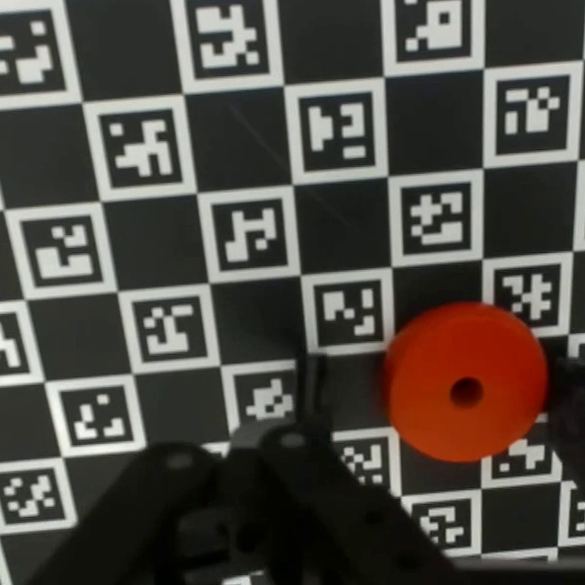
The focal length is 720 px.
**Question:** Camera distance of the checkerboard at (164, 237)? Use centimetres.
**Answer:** ~15.4 centimetres.

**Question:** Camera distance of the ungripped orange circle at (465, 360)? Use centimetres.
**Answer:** ~15.6 centimetres.

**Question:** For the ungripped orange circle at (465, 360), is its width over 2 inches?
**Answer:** No.

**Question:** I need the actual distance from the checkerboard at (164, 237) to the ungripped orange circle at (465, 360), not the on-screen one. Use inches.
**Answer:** ~2.7 inches.

